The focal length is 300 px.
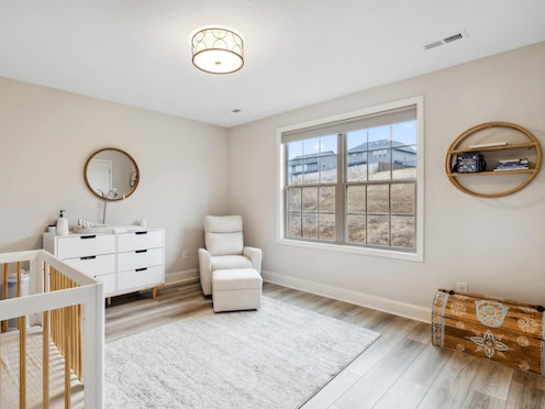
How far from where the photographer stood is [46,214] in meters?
3.12

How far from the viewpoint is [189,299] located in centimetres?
357

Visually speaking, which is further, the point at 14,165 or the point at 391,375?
the point at 14,165

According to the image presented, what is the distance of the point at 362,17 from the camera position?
2.08 m

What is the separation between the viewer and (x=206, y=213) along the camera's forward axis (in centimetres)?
467

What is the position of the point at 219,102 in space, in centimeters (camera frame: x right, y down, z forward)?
(-67, -126, 372)

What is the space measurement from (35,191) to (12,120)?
737 mm

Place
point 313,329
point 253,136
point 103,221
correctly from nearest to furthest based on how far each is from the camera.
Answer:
point 313,329, point 103,221, point 253,136

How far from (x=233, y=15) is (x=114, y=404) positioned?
2537 millimetres

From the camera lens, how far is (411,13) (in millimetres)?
2067

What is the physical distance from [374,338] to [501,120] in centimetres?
212

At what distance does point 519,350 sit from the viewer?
2.21 metres

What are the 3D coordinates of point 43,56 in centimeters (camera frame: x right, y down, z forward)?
(-194, -125, 245)

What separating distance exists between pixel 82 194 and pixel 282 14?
290 cm

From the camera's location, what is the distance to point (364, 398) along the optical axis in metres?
1.88

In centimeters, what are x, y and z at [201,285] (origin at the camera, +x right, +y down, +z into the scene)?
(-95, 107, 393)

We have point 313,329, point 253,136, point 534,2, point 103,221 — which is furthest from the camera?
point 253,136

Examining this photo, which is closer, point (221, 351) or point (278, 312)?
point (221, 351)

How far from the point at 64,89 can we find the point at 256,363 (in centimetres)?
342

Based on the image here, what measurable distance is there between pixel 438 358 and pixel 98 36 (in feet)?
11.5

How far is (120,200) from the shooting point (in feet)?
12.2

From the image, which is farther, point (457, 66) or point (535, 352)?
point (457, 66)

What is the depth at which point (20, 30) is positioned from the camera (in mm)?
2067
